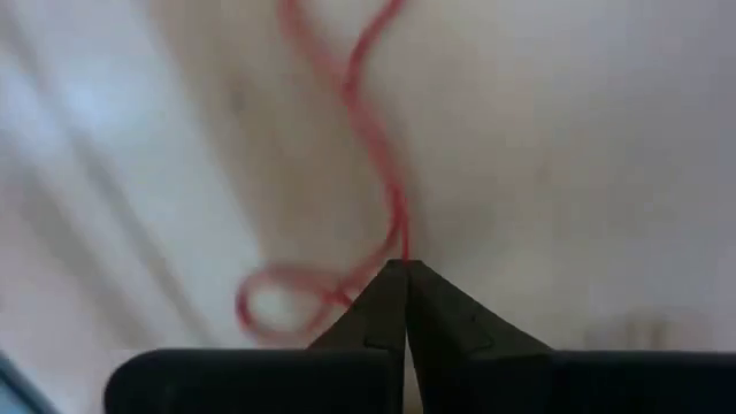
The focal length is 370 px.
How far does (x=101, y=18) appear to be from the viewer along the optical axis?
9.5cm

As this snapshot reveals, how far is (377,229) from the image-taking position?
0.110 m

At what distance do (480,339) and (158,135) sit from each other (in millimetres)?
101

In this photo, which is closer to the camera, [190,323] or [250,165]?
[250,165]

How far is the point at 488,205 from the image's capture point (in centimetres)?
10.2

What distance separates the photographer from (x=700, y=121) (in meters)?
0.086

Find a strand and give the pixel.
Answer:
[400,235]

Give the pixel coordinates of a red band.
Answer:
(363,115)

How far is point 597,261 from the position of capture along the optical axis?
0.105 metres

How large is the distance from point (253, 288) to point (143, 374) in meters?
0.094

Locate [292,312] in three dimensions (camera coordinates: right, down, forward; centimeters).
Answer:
(-2.7, 3.5, 12.9)

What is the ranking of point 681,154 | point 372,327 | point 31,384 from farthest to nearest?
1. point 31,384
2. point 681,154
3. point 372,327

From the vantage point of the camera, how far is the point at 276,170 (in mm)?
107

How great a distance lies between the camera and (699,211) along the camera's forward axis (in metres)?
0.094

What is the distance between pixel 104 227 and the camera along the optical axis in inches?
4.92

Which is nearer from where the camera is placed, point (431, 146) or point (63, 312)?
point (431, 146)

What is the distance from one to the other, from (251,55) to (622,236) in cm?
10.8

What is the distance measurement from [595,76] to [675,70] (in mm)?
16

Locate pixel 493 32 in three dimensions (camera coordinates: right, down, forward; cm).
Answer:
(2.8, -4.0, 8.4)
